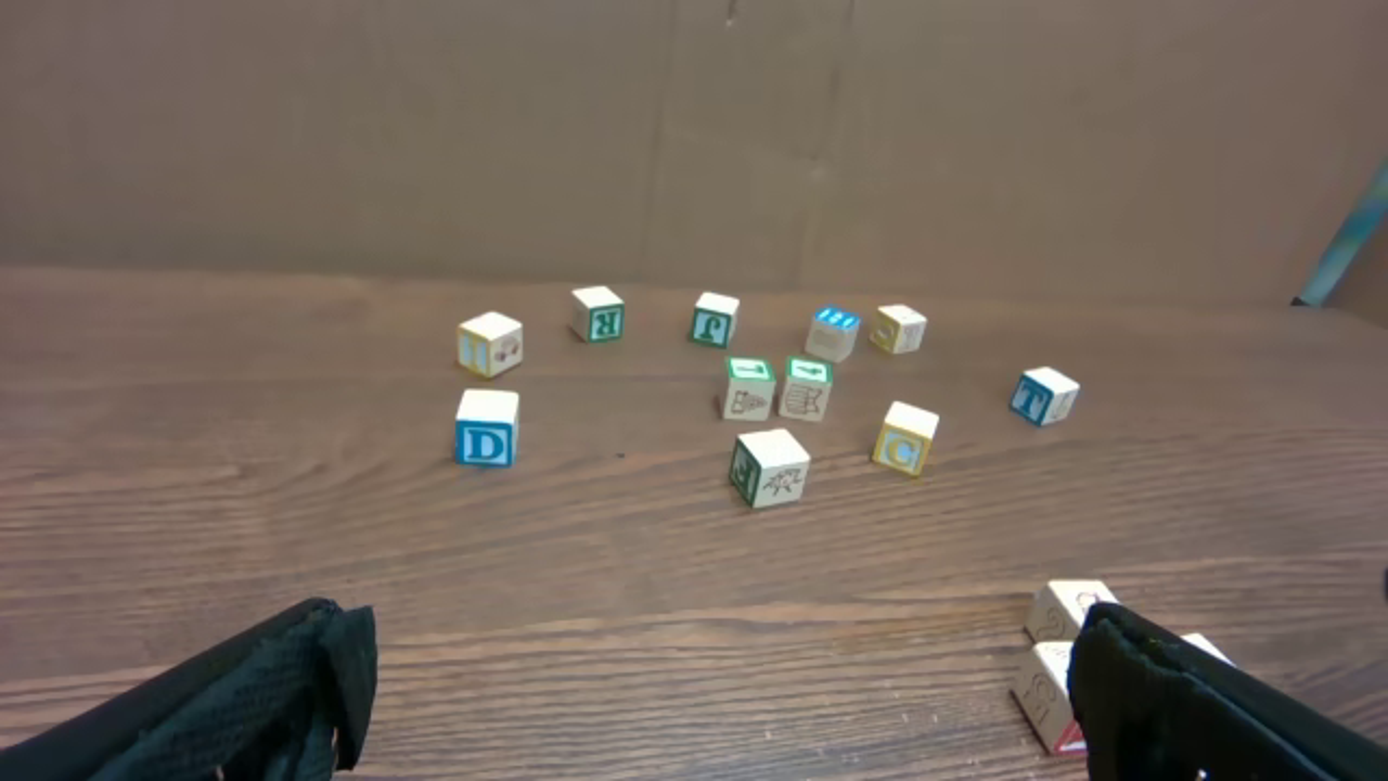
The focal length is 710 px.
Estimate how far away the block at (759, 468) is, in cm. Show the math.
Actual size ≈ 4.2 cm
Opposite edges: (731, 468), (807, 468)
Apparent size = 807 - 731 = 76 px
Depth = focal length · actual size / apparent size = 710 · 4.2 / 76 = 39.2 cm
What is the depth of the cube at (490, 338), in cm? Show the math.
Actual size ≈ 4.2 cm
Opposite edges: (490, 313), (490, 376)
Apparent size = 376 - 313 = 63 px
Depth = focal length · actual size / apparent size = 710 · 4.2 / 63 = 47.3 cm
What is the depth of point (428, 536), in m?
0.33
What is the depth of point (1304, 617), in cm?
36.9
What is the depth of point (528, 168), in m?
0.57
